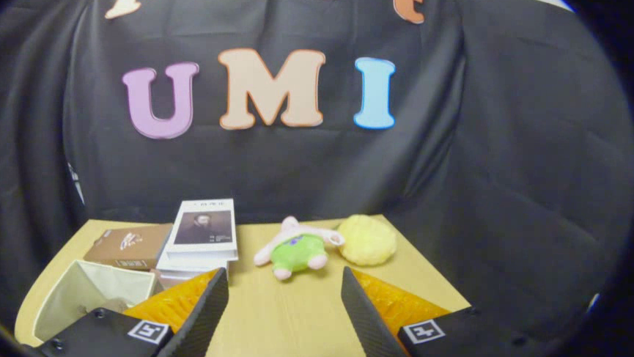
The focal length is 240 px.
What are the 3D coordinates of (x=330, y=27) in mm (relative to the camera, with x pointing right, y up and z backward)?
(68, 667, -754)

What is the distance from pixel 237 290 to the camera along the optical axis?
1.578ft

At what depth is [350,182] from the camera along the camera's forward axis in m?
0.964

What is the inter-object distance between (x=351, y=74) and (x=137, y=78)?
0.811 m

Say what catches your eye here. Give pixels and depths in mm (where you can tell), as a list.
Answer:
- square fiducial marker (148, 330): 53 mm
- open cream box (91, 297)

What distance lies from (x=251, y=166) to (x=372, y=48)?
73.3 cm

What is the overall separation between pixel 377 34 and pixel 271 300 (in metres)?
1.117

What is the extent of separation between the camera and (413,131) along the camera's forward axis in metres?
0.942

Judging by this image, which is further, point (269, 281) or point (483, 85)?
point (483, 85)

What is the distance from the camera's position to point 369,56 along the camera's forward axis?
0.831 metres

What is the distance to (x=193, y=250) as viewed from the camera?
0.455 meters

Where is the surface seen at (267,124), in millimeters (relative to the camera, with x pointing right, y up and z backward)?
(-175, 223, -823)

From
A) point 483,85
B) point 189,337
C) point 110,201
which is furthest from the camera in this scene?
point 483,85

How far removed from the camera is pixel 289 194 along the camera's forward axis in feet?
3.049

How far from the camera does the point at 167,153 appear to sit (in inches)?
29.61

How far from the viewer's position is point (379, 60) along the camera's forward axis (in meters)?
0.844

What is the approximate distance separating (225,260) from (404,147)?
2.708ft

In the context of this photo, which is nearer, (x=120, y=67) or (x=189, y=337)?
(x=189, y=337)
